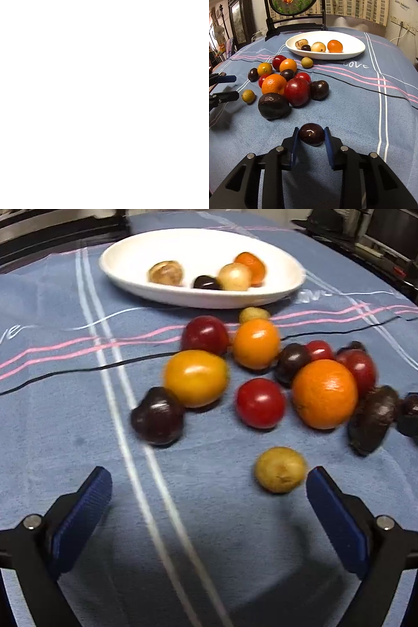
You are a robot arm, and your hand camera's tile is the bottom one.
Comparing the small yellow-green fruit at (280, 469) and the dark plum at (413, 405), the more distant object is the dark plum.
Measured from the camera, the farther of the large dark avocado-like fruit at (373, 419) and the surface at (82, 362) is the surface at (82, 362).
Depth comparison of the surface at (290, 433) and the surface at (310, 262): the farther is the surface at (310, 262).
